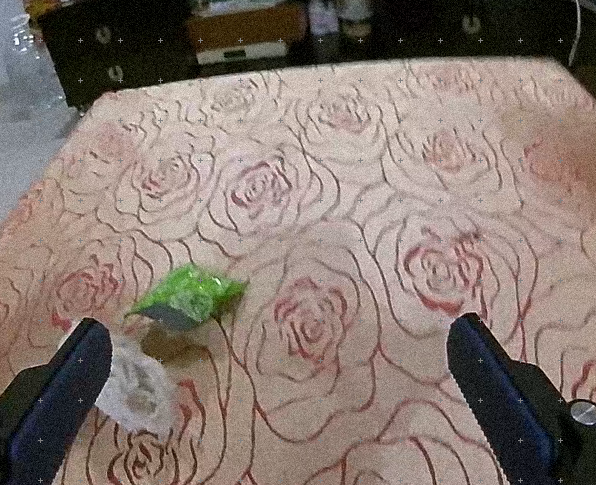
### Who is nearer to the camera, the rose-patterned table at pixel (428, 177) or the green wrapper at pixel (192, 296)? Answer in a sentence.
That would be the green wrapper.

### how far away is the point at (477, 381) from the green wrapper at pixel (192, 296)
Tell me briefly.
Around 20.6 cm, point to point.

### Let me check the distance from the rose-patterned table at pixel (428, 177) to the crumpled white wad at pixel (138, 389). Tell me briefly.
Roughly 27.2 cm.

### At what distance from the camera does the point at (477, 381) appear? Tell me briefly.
9.7 cm, roughly.

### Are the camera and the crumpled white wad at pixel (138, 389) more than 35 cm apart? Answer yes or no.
No

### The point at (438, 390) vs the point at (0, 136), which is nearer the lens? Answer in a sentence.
The point at (438, 390) is nearer the lens.

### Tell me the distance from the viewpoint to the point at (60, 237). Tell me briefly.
Around 35.8 cm.

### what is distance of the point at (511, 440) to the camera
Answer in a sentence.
It's 7.7 cm away.

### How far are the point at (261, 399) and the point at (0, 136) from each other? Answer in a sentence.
I get 186.6 cm.

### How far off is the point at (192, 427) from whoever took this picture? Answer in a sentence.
The point at (192, 427) sits about 22.7 cm away.

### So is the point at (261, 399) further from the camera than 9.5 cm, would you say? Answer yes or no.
Yes

